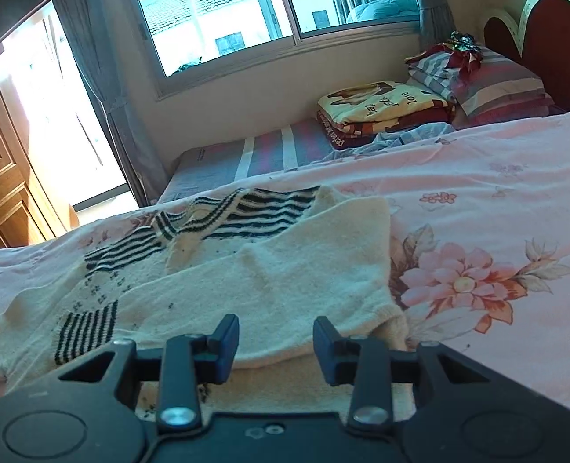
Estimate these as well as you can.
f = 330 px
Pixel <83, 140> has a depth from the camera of 117.5 in.
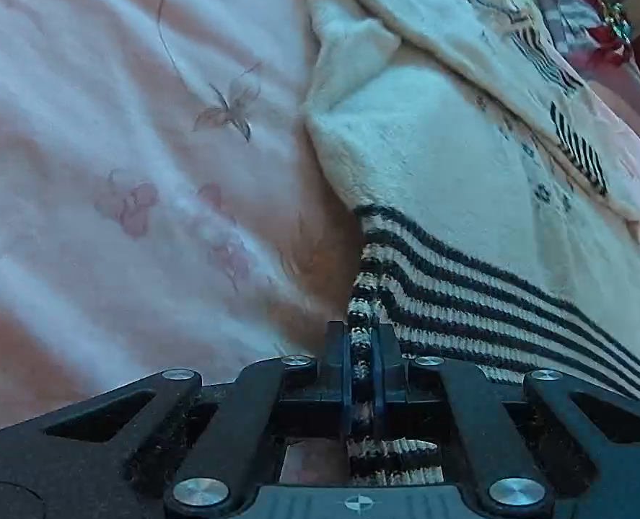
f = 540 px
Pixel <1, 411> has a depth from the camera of 3.7 in.
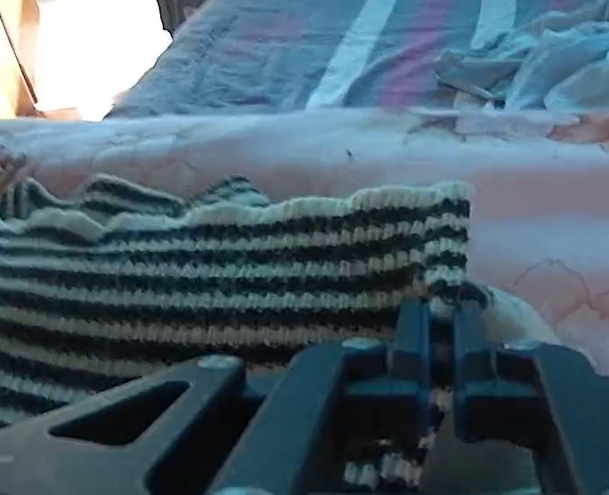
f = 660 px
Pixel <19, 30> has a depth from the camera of 89.4 in.
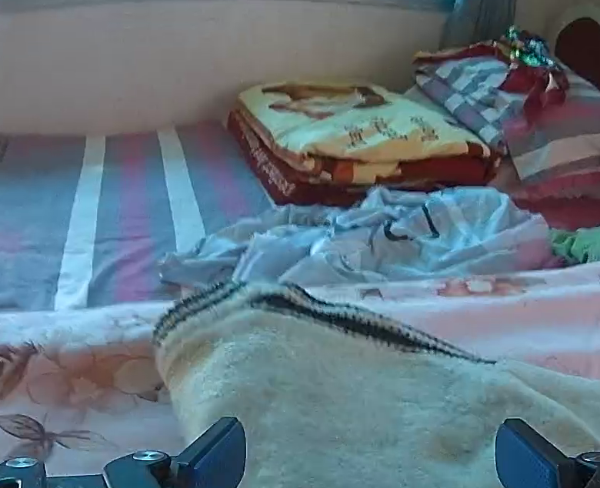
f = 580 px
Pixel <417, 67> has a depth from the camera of 71.4 in.
